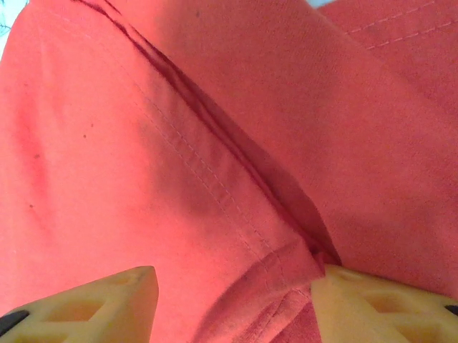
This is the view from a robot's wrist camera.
In the camera's picture, would you move the gripper up or down to point at the cloth at <236, 146>? Answer: up
What lateral correction lines the TCP up with the cloth at <236, 146>? I need it in millimetres. No need to be exact. Answer: 1 mm to the right
How far ahead along the tool axis is the cloth at <236, 146> from the TCP? I need it in millimetres. No need to be exact. Answer: 24 mm
